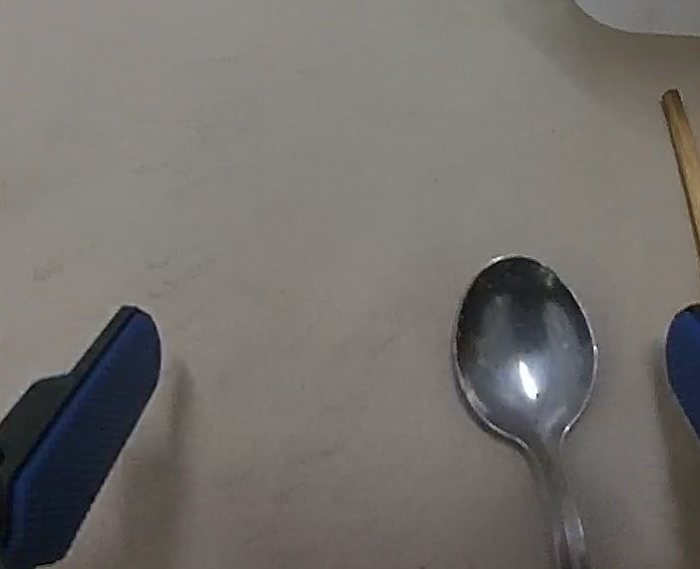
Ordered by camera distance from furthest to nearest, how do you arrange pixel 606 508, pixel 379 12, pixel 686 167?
1. pixel 379 12
2. pixel 686 167
3. pixel 606 508

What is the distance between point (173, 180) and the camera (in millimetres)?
160

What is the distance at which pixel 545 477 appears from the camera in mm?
113

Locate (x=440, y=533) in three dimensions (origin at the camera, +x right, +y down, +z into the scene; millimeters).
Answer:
(16, 50, 114)

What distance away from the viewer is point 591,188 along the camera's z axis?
136 mm

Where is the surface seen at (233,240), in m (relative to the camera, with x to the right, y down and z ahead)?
(-0.028, -0.010, 0.149)

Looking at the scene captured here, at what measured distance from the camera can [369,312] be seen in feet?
0.443

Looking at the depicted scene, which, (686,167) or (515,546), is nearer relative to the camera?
(515,546)

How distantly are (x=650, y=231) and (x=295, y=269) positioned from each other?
8.2 centimetres

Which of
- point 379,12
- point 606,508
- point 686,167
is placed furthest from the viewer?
point 379,12

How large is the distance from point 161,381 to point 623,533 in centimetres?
10.3

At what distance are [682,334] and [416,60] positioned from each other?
0.334 feet

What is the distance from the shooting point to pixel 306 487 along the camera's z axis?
0.123 m

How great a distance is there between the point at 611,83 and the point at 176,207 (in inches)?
4.70

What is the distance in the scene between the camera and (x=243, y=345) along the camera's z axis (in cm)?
13.7

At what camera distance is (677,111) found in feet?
0.451

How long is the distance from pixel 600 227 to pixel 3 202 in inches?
6.63

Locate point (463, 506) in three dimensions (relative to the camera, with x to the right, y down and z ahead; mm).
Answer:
(21, 45, 115)

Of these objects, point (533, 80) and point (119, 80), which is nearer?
point (533, 80)

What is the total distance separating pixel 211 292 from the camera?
0.473 feet

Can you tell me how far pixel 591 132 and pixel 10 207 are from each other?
16.7cm

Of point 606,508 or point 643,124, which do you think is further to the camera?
point 643,124

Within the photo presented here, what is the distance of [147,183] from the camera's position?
0.161 meters
